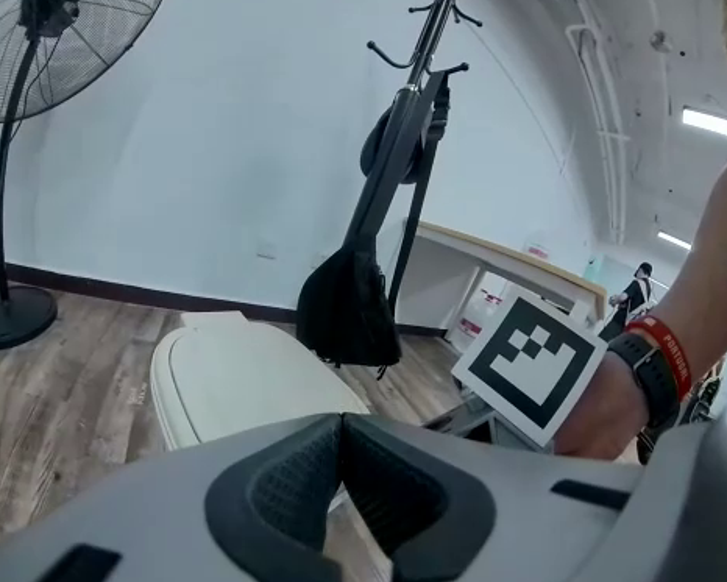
**Question:** Depth of the surface at [498, 342] from the viewer in centimeters?
**Answer:** 13.0

**Question:** In this picture, how far from the camera is the surface at [173, 195] in centimeters?
**Answer:** 76.1

**Question:** What's the camera's distance to the surface at [445, 365] in centimeters?
**Answer:** 160.8

**Question:** Tell me whether the surface at [272, 453] is closer to the camera than the surface at [397, 395]. Reply YES or NO.
**Answer:** YES.

**Question:** what depth is the surface at [383, 110] at
In centimeters, please.
**Answer:** 106.2

**Question:** Is the surface at [219, 97] in excess of 200 cm from the lens? Reply YES or NO.
**Answer:** NO.

